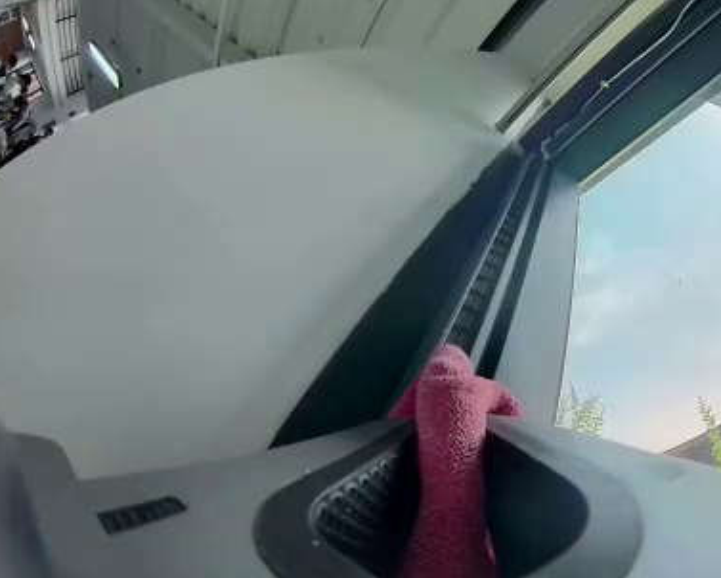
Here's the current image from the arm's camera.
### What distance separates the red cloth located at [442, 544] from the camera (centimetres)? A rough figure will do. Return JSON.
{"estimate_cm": 8}

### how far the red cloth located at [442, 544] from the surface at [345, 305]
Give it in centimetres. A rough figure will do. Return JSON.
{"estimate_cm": 13}

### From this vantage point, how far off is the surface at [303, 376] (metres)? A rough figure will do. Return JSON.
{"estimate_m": 0.15}

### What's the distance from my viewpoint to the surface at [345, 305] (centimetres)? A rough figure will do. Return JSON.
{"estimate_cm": 18}

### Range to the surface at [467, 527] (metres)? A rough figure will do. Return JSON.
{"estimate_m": 0.08}

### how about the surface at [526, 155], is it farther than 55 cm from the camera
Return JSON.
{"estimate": false}

